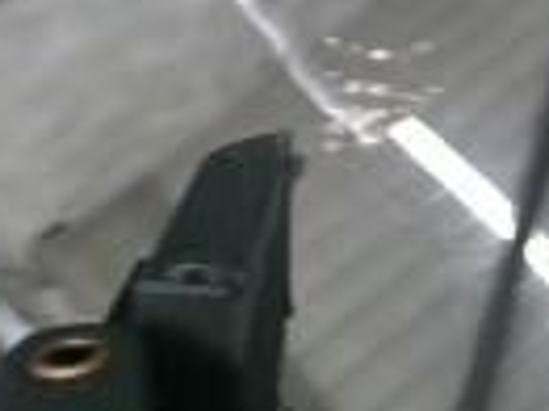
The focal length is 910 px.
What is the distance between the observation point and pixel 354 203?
0.225m

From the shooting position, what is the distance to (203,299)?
7.3cm

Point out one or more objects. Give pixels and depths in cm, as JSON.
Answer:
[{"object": "chopstick", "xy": [530, 203], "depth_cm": 21.5}]

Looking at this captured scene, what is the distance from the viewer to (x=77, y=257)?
23.7cm

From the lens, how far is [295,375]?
212mm

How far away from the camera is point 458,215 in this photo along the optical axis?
0.218 metres

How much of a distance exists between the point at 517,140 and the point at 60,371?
172 mm

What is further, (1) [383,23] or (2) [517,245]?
(1) [383,23]

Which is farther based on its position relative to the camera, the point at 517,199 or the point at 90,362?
the point at 517,199

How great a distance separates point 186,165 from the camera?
0.241 metres

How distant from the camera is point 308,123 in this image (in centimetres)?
23.8

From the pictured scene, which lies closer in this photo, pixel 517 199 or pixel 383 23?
pixel 517 199

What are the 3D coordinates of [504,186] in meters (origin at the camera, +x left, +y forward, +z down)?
(-0.056, 0.218, -0.005)

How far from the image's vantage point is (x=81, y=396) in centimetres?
6.7

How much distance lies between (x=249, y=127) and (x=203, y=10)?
3.8 centimetres

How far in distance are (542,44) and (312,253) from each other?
8.2 cm

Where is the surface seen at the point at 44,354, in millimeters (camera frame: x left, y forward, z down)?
(17, 73, 11)
